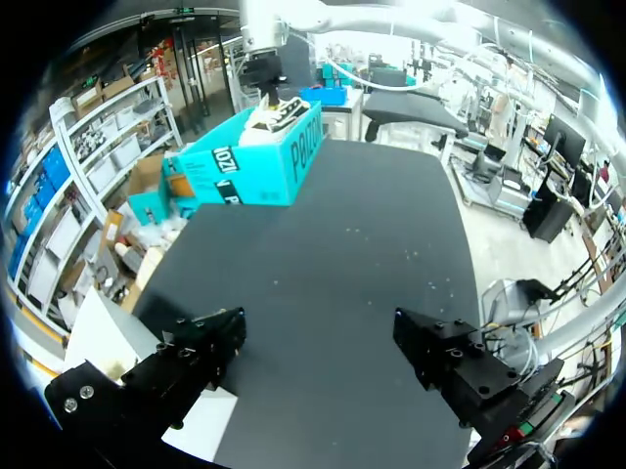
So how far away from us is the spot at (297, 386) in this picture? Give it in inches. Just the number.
9.3

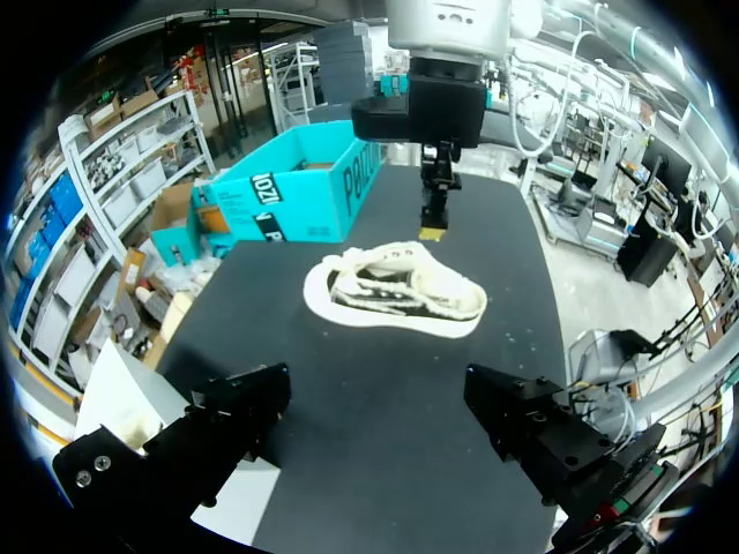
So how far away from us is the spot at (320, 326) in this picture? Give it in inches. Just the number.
14.1

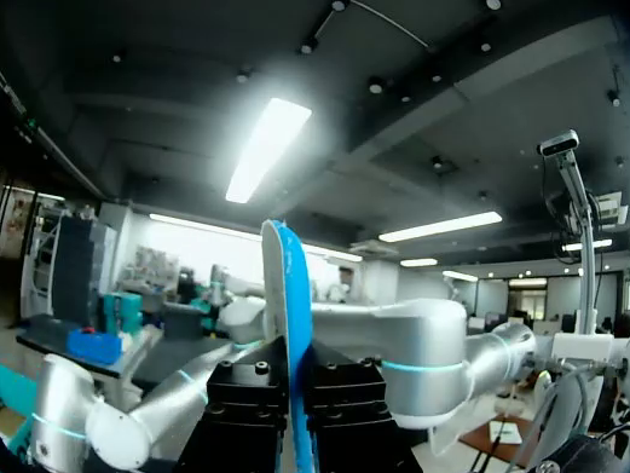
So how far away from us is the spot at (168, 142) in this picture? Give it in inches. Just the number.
123.7

